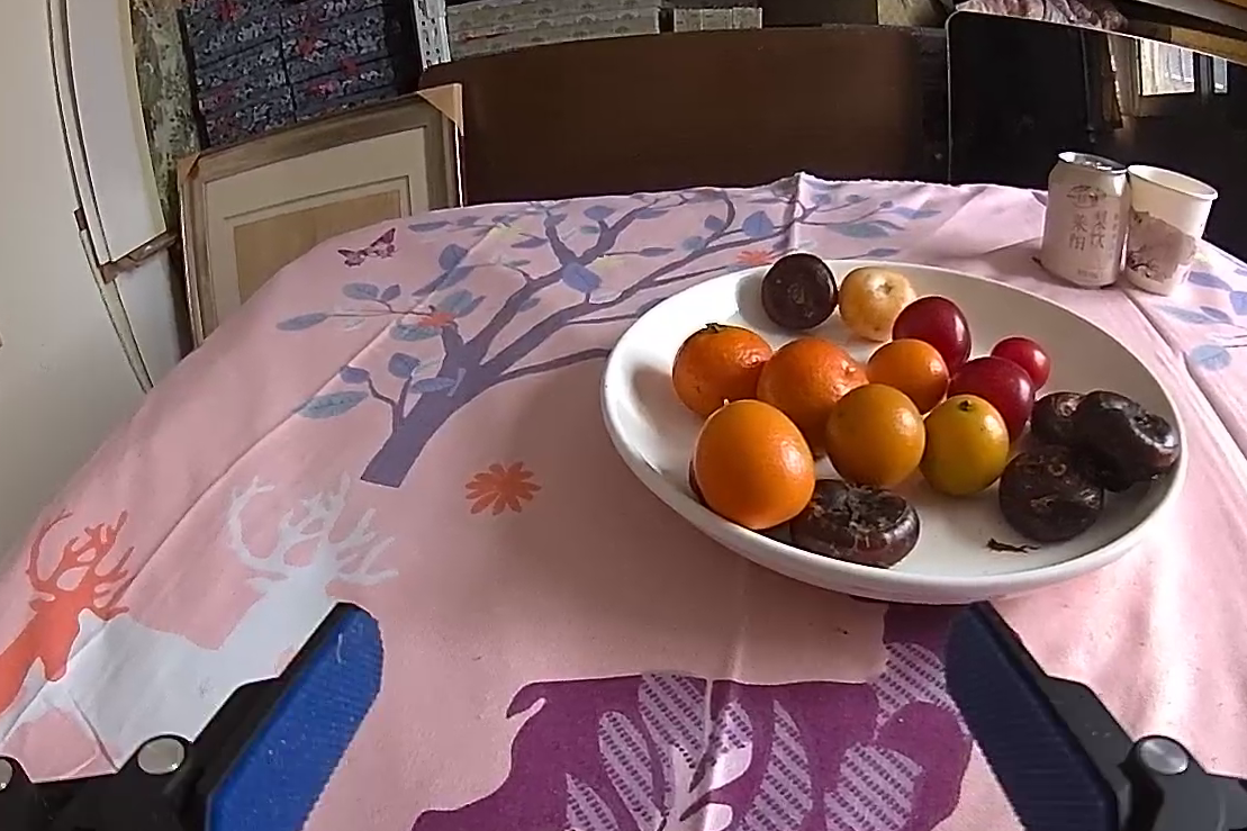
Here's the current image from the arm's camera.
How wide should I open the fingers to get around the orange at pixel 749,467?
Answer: ~3.9 centimetres
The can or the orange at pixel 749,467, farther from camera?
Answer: The can
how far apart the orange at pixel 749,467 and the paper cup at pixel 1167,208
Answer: ~40.4 centimetres
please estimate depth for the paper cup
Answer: ~37.5 centimetres
